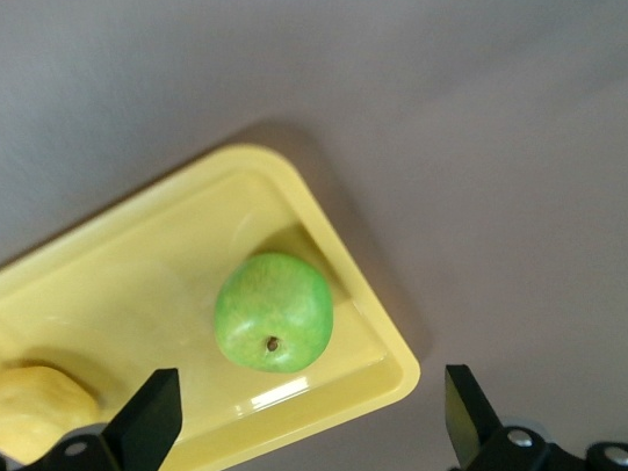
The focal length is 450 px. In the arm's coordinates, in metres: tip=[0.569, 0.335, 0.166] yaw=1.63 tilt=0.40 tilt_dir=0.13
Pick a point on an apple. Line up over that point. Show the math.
Apple: at (274, 303)
Where the gripper would land: (316, 199)
Gap right in the image ≈ -0.029 m
Gap up in the image ≈ -0.058 m
Image right, in the arm's axes = (cos(yaw), sin(yaw)) = (cos(1.63), sin(1.63)) = (-0.059, 0.998)
Image up, in the arm's axes = (-sin(yaw), cos(yaw)) = (-0.998, -0.059)
Move = gap right × image right + gap up × image up = -0.029 × (-0.059, 0.998) + (-0.058) × (-0.998, -0.059) = (0.060, -0.026) m
Target = tip + move = (0.569, 0.335) + (0.060, -0.026) = (0.629, 0.309) m
Length of the move = √(0.060² + (-0.026)²) = 0.065 m
Lined up to begin with (within 0.02 m)? 0.065 ≥ 0.02, so no
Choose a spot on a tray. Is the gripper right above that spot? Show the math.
Tray: at (109, 305)
Where the gripper would land: (316, 199)
Gap right in the image ≈ -0.167 m
Gap up in the image ≈ -0.102 m
Image right, in the arm's axes = (cos(yaw), sin(yaw)) = (cos(1.63), sin(1.63)) = (-0.059, 0.998)
Image up, in the arm's axes = (-sin(yaw), cos(yaw)) = (-0.998, -0.059)
Move = gap right × image right + gap up × image up = -0.167 × (-0.059, 0.998) + (-0.102) × (-0.998, -0.059) = (0.112, -0.161) m
Target = tip + move = (0.569, 0.335) + (0.112, -0.161) = (0.681, 0.174) m
Length of the move = √(0.112² + (-0.161)²) = 0.196 m
Lined up (within 0.02 m)? 0.196 ≥ 0.02, so no
